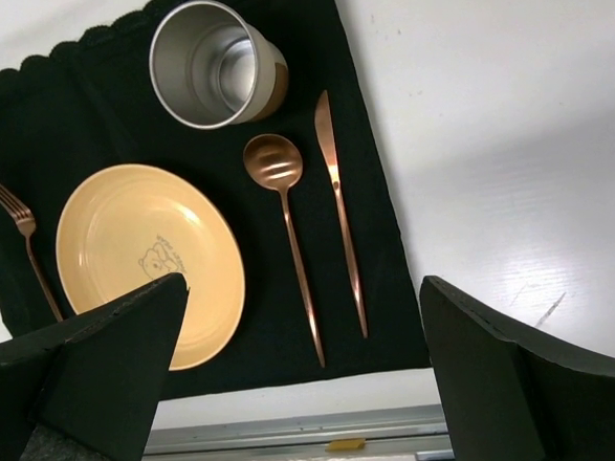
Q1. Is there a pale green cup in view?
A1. No

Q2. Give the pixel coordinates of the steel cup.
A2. x=212, y=66

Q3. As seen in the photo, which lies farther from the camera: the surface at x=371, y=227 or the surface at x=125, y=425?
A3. The surface at x=371, y=227

